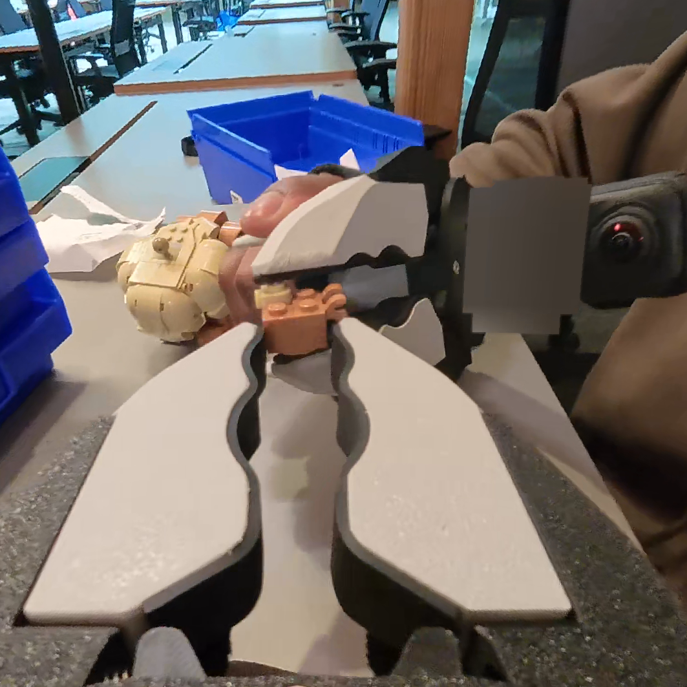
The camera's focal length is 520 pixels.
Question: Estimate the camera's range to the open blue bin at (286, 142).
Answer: roughly 86.1 cm

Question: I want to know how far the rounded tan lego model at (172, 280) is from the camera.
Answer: roughly 30.6 cm

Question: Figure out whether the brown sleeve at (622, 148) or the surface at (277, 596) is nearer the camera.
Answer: the surface at (277, 596)

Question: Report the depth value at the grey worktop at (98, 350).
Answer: roughly 35.8 cm

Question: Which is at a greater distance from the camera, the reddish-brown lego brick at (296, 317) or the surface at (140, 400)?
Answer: the reddish-brown lego brick at (296, 317)

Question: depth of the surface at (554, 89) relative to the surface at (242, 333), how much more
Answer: roughly 65.7 cm

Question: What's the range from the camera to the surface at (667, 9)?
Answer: roughly 68.8 cm

